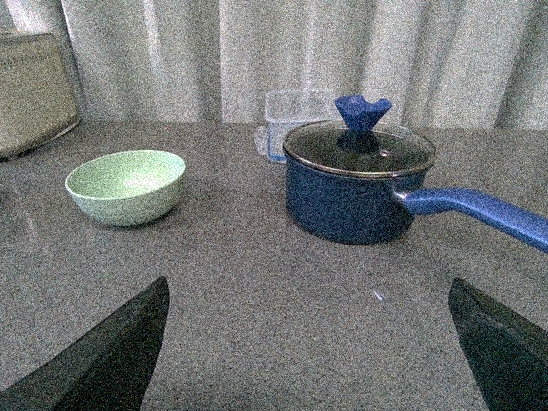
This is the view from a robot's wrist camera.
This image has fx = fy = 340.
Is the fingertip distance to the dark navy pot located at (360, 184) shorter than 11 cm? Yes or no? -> No
